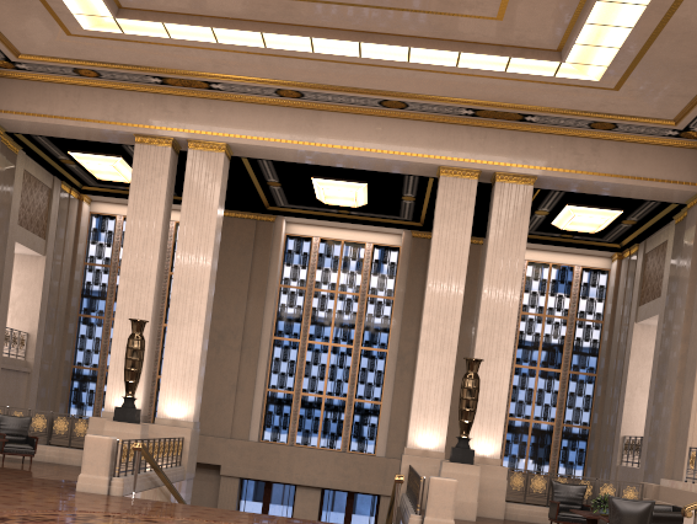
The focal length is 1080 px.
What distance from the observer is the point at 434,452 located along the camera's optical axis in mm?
19941

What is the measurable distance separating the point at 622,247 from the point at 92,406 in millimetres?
13829

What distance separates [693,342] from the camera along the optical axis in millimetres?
19834

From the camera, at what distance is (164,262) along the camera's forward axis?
21199mm

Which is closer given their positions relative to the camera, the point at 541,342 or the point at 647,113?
the point at 647,113

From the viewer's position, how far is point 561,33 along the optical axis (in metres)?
16.7

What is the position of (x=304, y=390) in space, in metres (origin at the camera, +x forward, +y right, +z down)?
(27.52, -1.13, 3.26)

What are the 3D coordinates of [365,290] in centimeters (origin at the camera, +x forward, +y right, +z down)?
(2785, 43, 75)

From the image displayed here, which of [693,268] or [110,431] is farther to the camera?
[693,268]

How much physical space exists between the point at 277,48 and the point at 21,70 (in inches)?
219

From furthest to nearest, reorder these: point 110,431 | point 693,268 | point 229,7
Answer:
point 693,268 > point 110,431 > point 229,7

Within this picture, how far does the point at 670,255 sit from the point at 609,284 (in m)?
5.06

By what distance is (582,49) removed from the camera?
1691cm

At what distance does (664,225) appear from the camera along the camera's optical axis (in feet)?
77.2

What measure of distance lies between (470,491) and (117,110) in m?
9.67

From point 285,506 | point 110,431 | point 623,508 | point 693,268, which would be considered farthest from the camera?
point 285,506

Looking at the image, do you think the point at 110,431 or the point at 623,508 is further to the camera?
the point at 110,431

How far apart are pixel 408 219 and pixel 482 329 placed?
23.1ft

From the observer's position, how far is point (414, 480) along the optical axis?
54.3 ft

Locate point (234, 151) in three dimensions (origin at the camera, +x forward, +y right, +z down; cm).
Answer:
(2147, -222, -208)

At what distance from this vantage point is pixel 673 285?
72.1ft

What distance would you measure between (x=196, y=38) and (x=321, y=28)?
218 centimetres

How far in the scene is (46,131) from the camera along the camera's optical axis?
849 inches
